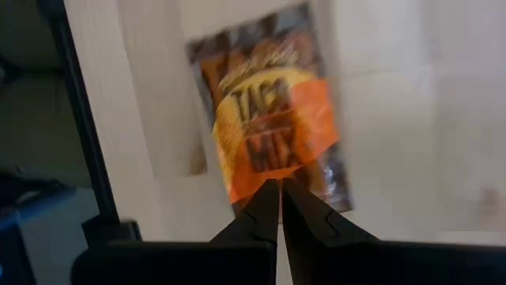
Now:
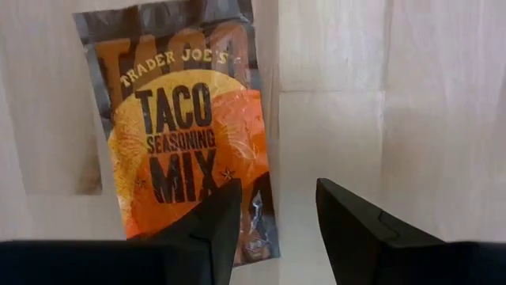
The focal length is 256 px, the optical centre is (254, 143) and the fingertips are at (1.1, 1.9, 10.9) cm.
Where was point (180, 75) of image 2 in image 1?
[263, 74]
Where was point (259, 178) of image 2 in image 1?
[331, 146]
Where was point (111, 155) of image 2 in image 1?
[216, 141]
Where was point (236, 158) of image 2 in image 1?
[311, 133]
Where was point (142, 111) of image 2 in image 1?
[237, 105]
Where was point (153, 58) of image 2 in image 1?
[242, 65]
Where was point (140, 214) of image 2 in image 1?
[241, 183]
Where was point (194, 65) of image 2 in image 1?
[273, 65]
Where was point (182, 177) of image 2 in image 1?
[272, 151]
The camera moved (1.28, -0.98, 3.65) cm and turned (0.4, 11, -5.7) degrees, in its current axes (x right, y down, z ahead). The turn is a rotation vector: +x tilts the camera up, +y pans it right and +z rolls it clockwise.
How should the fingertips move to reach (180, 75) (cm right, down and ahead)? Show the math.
Match in image 1: (263, 74)
Lens distortion: small
With the camera's turn undone = (263, 74) rotated by (-0.4, -11, 5.7) degrees = (220, 74)
Shift in x = 220 − 180 = 40 px
Pixels from centre = 220 − 254 = -34 px
Depth = (focal length × move right − pixels from centre × move ahead) ÷ shift = (256 × 1.28 − (-34) × 3.65) ÷ 40 = (327.68 − (-124.1)) ÷ 40 = 451.78 ÷ 40 = 11.3 cm
Right of the camera = (x − centre x) × depth ÷ focal length = (180 − 254) × 11.3 ÷ 256 = -3.3 cm
Down from the camera = (y − centre y) × depth ÷ focal length = (75 − 143) × 11.3 ÷ 256 = -3.0 cm
From the fingertips = (right, down, depth) − fingertips = (-3.3, -3.0, 11.3) − (1.1, 1.9, 10.9) = (-4.4, -4.9, 0.4) cm
Between the fingers? no
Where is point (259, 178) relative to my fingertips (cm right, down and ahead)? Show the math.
Match in image 1: (331, 146)
Lens distortion: small
With the camera's turn undone = (331, 146) rotated by (-0.4, -11, 5.7) degrees = (279, 153)
Shift in y = 153 − 178 = -25 px
Pixels from centre = 153 − 143 = 10 px
Depth = (focal length × move down − pixels from centre × move ahead) ÷ shift = (256 × (-0.98) − 10 × 3.65) ÷ (-25) = (-250.88 − 36.5) ÷ (-25) = -287.38 ÷ (-25) = 11.5 cm
Right of the camera = (x − centre x) × depth ÷ focal length = (259 − 254) × 11.5 ÷ 256 = 0.2 cm
Down from the camera = (y − centre y) × depth ÷ focal length = (178 − 143) × 11.5 ÷ 256 = 1.6 cm
From the fingertips = (right, down, depth) − fingertips = (0.2, 1.6, 11.5) − (1.1, 1.9, 10.9) = (-0.9, -0.3, 0.6) cm
Between the fingers? maybe
